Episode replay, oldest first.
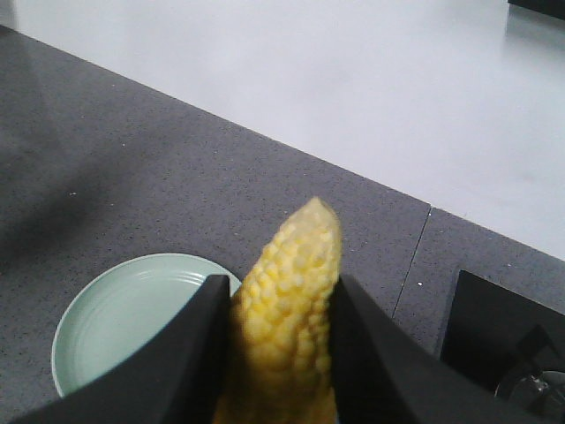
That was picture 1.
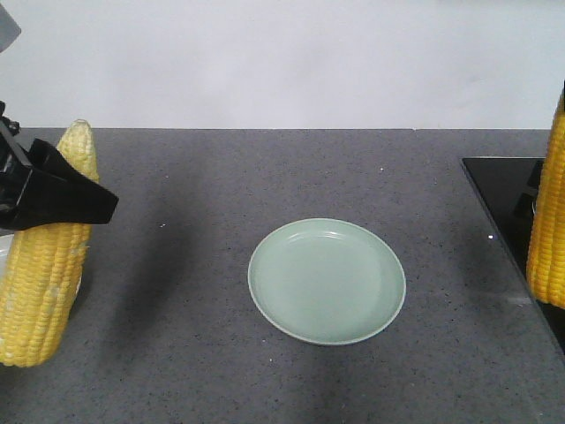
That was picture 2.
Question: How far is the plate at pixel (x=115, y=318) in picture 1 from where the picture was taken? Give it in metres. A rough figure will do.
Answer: ~0.46m.

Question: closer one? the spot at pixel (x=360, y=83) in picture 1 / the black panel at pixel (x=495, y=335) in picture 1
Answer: The black panel at pixel (x=495, y=335) in picture 1.

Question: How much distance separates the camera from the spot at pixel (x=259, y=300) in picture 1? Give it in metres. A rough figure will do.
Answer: ~0.10m.

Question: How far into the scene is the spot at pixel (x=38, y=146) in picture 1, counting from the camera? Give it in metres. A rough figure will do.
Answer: ~0.65m.

